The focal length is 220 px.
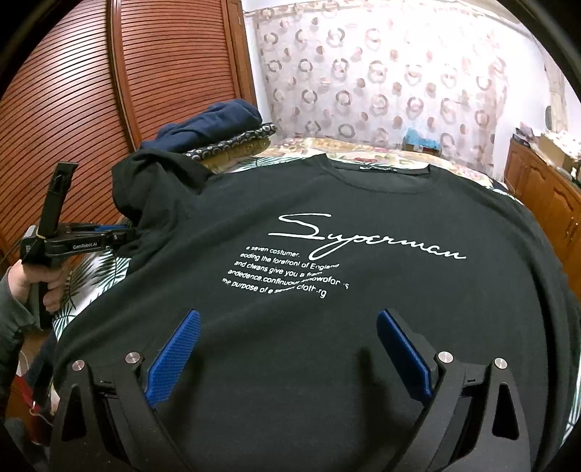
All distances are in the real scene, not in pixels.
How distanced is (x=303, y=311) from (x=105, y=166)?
2.912ft

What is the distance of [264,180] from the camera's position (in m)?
0.321

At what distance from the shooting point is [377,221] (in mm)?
220

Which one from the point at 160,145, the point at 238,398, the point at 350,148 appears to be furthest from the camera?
the point at 350,148

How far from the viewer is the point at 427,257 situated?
0.173 metres

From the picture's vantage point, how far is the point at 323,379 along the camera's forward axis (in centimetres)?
11.3

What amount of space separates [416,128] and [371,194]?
5.885 feet

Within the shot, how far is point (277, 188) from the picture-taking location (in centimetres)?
29.5

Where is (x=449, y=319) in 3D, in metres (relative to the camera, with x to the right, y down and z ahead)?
(0.114, 0.051, 0.124)

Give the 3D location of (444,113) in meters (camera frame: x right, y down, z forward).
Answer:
(1.257, -1.089, 1.248)

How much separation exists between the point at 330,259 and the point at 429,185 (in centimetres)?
20.8

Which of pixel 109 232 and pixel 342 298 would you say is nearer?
pixel 342 298

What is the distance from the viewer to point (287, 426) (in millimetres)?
93

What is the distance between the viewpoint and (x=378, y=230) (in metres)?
0.209

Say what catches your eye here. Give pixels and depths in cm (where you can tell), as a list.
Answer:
- black T-shirt (327,203): 25.6 cm
- wooden cabinet (545,189)

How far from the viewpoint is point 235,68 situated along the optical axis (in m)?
0.948

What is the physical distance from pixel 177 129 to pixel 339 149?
3.525ft
